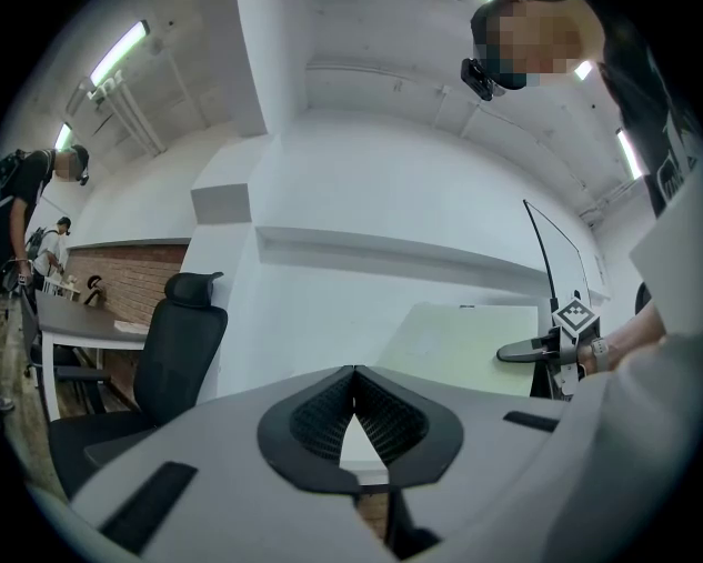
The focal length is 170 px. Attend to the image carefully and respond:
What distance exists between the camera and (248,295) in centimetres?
81.7

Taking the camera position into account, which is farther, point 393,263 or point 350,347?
point 393,263

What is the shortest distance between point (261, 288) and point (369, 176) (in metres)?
0.97

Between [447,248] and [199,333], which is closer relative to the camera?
[199,333]

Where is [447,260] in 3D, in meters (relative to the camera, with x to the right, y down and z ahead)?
(0.632, -0.140, 1.017)

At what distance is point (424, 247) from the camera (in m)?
0.91

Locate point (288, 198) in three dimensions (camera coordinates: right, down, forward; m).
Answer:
(-0.371, -0.489, 0.891)

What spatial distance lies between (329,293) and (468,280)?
3.024 feet

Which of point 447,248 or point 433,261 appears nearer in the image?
point 447,248

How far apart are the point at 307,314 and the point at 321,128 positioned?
5.091ft

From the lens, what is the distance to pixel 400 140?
3.856 feet

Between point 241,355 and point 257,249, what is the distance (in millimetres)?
589

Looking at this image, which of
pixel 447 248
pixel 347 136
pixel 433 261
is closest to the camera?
pixel 447 248

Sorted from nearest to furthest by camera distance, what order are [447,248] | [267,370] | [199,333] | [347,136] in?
1. [199,333]
2. [267,370]
3. [447,248]
4. [347,136]

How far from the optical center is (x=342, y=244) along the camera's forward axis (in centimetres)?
97.2

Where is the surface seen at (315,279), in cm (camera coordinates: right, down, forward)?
(-20.1, -1.3, 93.3)

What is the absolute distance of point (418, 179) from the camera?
1.02 metres

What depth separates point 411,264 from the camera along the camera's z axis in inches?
39.44

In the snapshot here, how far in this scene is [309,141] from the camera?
1.08 m

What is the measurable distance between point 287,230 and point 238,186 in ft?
1.15

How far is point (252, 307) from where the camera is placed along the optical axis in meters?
0.85

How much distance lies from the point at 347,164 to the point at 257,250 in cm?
81.3

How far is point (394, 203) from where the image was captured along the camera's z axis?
93.2 centimetres
